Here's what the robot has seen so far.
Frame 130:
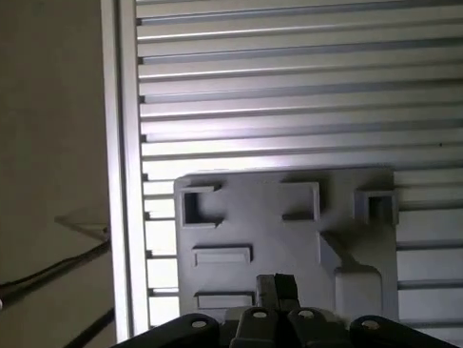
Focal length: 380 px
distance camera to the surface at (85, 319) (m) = 1.20
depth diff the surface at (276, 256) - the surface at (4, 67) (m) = -0.85
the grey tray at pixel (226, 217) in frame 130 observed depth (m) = 0.37
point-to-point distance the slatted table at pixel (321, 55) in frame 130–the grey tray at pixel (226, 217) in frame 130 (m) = 0.19
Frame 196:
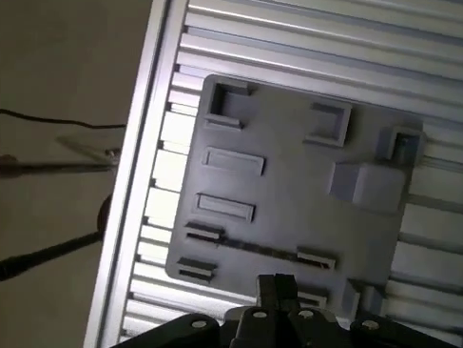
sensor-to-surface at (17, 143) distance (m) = 1.22
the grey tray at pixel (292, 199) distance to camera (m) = 0.36
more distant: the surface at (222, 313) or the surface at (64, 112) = surface at (64, 112)
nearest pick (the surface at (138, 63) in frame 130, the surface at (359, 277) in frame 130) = surface at (359, 277) in frame 130
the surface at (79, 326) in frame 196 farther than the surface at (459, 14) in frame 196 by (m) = 0.85
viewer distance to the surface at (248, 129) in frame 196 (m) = 0.37
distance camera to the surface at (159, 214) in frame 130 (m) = 0.39
